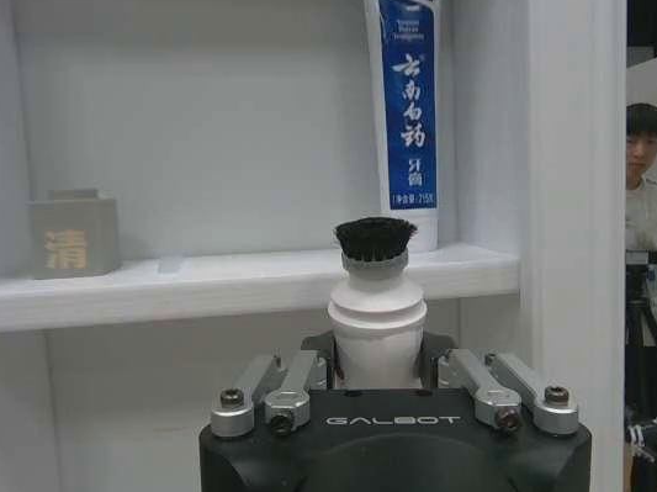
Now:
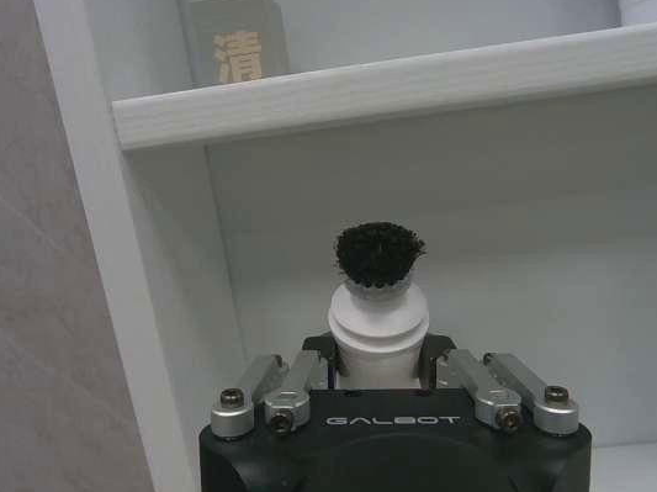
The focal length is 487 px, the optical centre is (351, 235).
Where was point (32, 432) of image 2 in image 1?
out of view
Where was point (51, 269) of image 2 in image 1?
out of view
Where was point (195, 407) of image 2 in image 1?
out of view
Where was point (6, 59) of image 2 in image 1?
out of view
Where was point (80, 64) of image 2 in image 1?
out of view
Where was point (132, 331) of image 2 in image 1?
out of view
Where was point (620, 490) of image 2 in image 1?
out of view
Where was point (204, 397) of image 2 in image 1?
out of view
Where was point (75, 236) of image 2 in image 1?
out of view
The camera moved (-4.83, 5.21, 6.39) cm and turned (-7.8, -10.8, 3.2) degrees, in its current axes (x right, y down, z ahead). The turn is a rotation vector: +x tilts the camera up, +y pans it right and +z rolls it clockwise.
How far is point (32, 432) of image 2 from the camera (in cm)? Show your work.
Match in image 1: out of view, so can't triangulate
Depth by eye ≈ 30.5 cm
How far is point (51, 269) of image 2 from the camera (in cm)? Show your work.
Match in image 1: out of view, so can't triangulate
Depth by eye ≈ 28.3 cm
